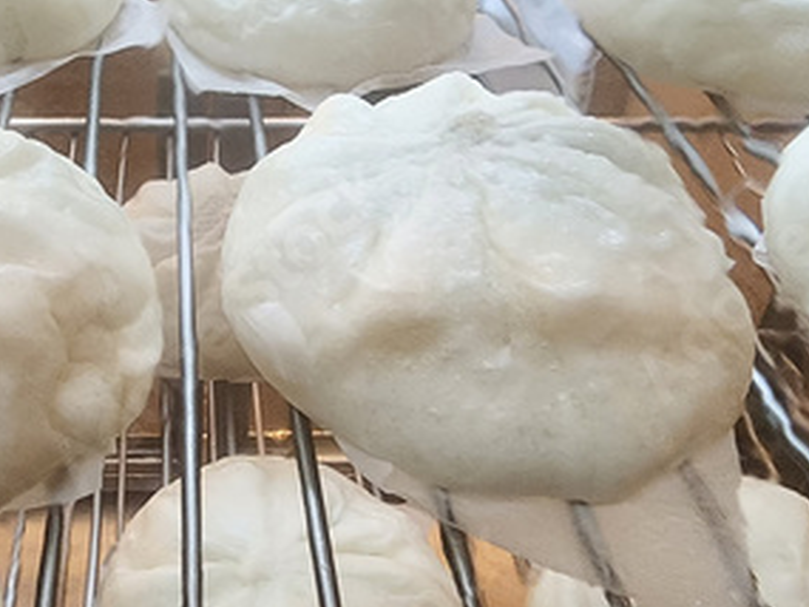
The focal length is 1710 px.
Width of the bun sitting on paper at pixel (489,290) greater than 6 cm? Format: JSON
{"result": true}

Need depth of the bun sitting on paper at pixel (489,290) from the camera. Answer in cm. Roughly is fine. Format: JSON
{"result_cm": 32}

